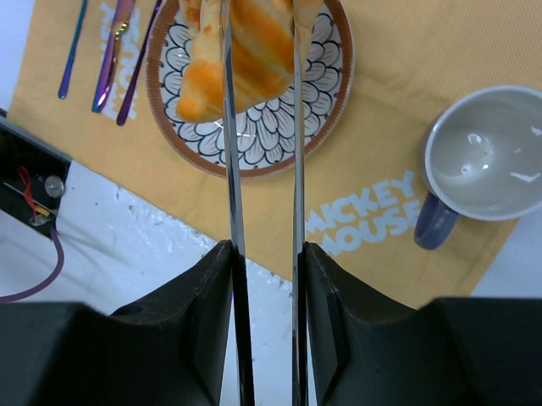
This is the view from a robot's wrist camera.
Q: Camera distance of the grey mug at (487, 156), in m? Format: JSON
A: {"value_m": 0.284}
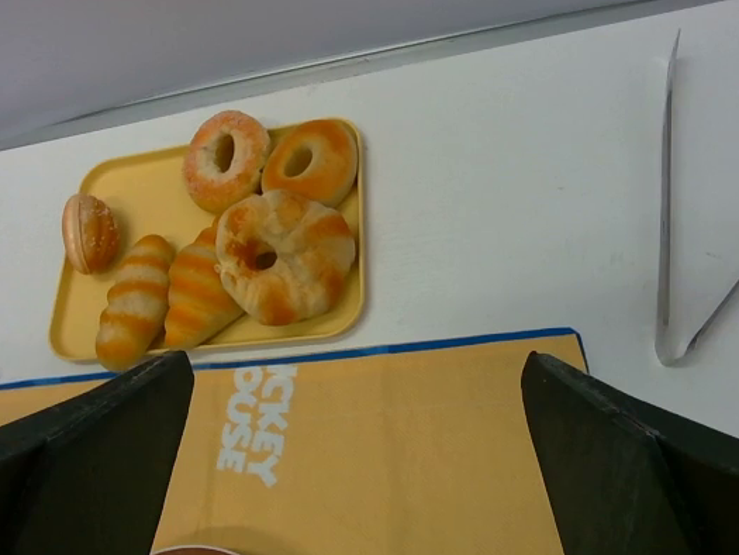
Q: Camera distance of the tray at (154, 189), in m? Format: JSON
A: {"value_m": 0.557}
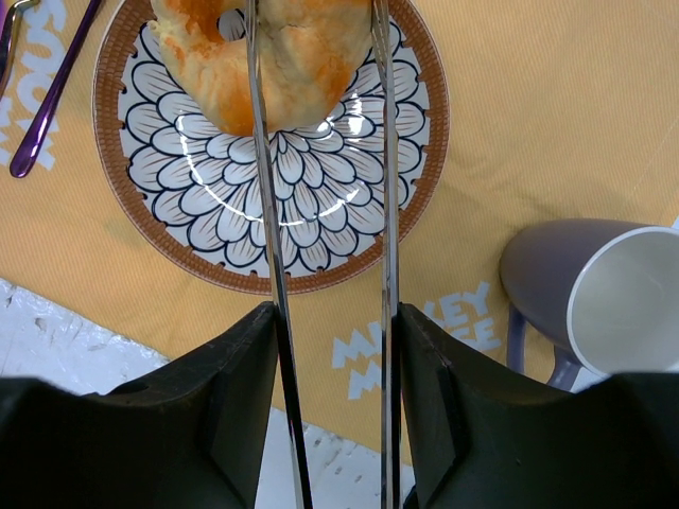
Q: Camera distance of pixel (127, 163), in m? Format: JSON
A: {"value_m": 0.245}
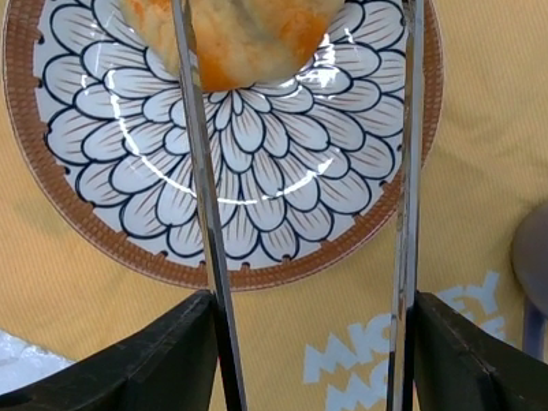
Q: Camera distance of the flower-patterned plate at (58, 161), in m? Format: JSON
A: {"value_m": 0.265}
